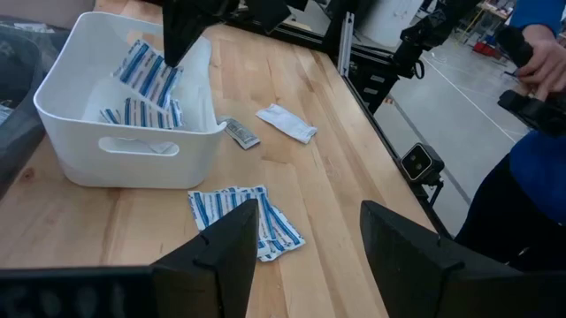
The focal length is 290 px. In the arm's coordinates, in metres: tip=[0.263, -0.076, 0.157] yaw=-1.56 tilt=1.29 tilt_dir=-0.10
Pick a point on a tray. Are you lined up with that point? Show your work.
Tray: at (80, 146)
Spot straight below the gripper: below the picture
Error right in the picture ≈ -0.142 m
Error up in the picture ≈ 0.102 m
Picture right, in the arm's axes = (cos(yaw), sin(yaw)) = (cos(-1.56), sin(-1.56)) = (0.011, -1.000)
Picture up, in the arm's axes = (-sin(yaw), cos(yaw)) = (1.000, 0.011)
Move = error right × picture right + error up × picture up = -0.142 × (0.011, -1.000) + 0.102 × (1.000, 0.011) = (0.100, 0.143) m
Goal = tip + move = (0.263, -0.076) + (0.100, 0.143) = (0.363, 0.067) m
Distance to move = √(0.100² + 0.143²) = 0.174 m
Lined up (within 0.02 m)? 0.174 ≥ 0.02, so no
